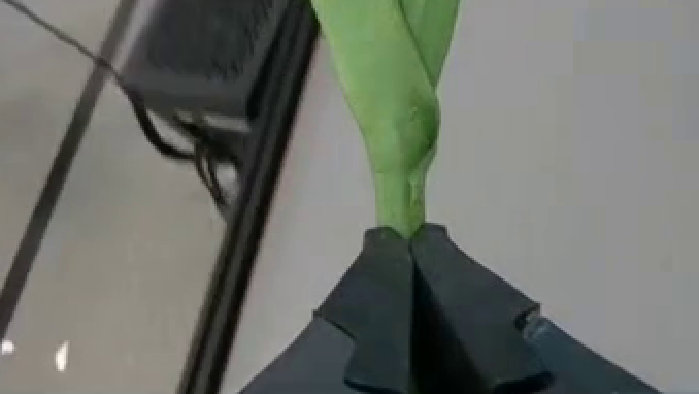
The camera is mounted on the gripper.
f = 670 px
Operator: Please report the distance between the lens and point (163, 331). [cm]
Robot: 147.2 cm.
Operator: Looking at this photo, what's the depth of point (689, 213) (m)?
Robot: Approximately 0.369 m.
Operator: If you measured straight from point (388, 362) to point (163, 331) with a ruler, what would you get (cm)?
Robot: Approximately 149.0 cm.
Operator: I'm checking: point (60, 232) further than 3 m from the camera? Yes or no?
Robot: No.
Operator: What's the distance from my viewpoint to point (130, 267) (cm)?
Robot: About 156.6 cm.
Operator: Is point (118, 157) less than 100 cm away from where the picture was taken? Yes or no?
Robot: No.
